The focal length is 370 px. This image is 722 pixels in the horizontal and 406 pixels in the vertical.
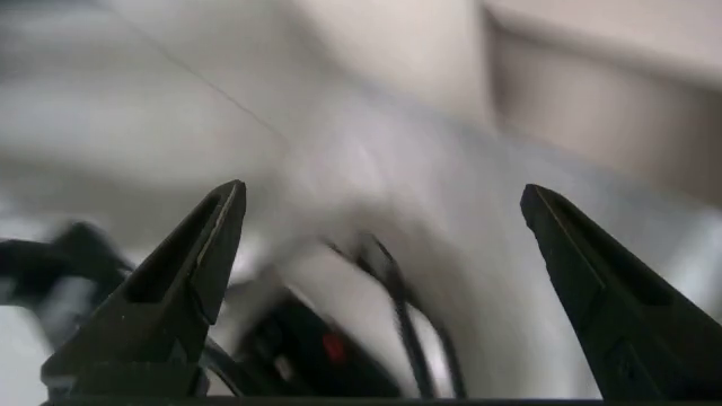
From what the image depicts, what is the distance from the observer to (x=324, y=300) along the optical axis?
65.2cm

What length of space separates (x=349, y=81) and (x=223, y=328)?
26.82 inches

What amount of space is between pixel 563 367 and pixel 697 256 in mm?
300

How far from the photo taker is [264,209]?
3.363ft

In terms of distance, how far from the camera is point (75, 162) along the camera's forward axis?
64.1 centimetres

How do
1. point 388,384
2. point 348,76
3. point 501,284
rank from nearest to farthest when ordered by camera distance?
point 388,384 < point 501,284 < point 348,76

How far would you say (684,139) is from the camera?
22.62 inches

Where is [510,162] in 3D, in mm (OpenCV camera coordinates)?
(329, -85, 791)

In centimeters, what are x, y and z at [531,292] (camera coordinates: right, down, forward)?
(34.0, 17.7, 71.5)

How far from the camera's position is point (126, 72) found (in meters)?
0.642

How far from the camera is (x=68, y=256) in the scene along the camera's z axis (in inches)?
19.20

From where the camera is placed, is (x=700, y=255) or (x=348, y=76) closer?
(x=700, y=255)

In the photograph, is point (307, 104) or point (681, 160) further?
point (307, 104)

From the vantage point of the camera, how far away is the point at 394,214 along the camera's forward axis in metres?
0.865

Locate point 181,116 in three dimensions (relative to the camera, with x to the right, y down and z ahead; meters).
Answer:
(-0.356, -0.173, 0.738)

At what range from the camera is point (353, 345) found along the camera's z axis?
60.7cm

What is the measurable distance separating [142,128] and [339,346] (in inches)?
21.42

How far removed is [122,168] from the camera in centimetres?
70.6

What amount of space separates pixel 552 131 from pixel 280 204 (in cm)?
68.0

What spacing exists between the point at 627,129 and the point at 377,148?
0.511 meters

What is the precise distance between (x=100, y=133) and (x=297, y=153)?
463 millimetres

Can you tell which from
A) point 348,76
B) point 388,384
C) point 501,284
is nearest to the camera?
point 388,384

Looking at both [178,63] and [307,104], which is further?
[307,104]
